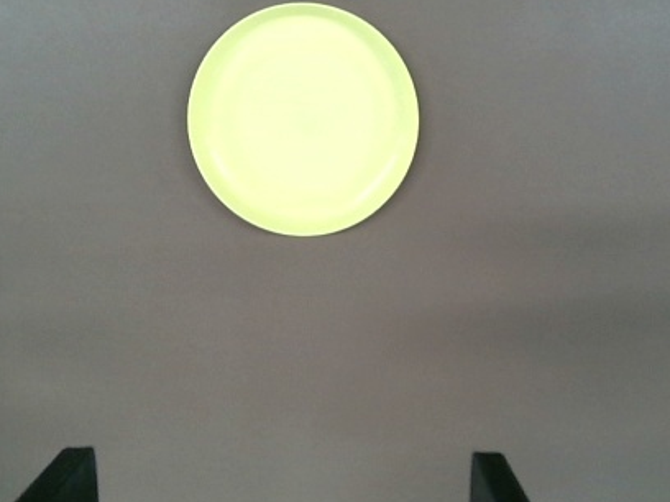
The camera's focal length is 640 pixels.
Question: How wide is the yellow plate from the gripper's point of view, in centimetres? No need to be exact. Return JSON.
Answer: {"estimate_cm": 19}

